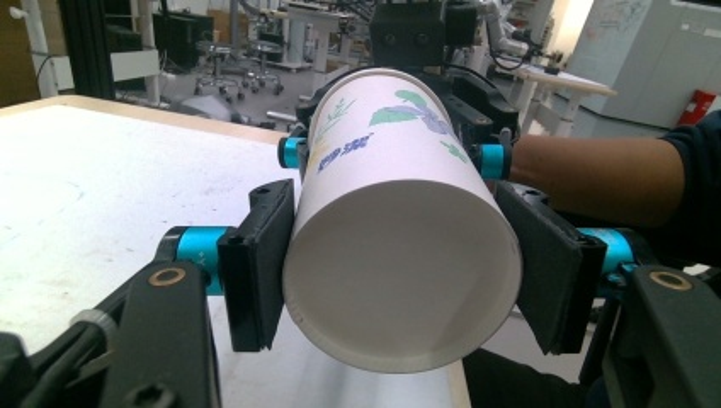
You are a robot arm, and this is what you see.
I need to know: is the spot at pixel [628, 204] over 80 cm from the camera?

No

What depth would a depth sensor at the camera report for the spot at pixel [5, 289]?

21.5 cm

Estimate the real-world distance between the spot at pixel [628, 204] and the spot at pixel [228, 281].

35.5 cm

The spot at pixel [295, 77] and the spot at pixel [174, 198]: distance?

443.3 cm

